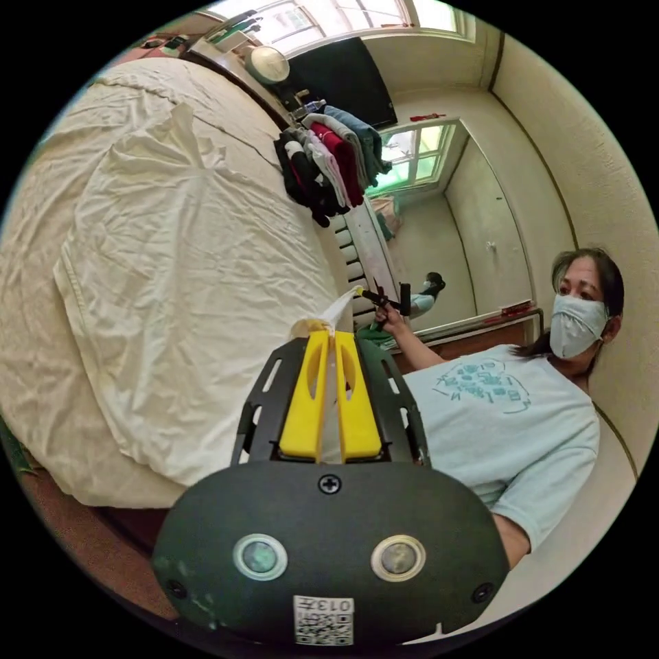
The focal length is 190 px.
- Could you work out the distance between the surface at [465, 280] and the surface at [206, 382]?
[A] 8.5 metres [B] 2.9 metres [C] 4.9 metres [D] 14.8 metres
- C
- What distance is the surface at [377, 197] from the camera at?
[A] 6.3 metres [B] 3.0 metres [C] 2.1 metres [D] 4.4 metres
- B
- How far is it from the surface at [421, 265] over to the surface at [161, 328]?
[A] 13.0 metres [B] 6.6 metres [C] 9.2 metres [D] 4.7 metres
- D
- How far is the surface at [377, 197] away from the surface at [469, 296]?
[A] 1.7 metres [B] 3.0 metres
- B
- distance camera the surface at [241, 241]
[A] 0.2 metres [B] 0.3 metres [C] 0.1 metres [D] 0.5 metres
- B
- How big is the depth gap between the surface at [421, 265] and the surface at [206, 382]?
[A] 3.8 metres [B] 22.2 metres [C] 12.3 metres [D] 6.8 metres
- A
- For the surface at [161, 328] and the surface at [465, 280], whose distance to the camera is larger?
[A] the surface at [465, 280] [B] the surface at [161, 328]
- A
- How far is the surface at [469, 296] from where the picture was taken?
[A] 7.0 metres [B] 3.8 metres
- B
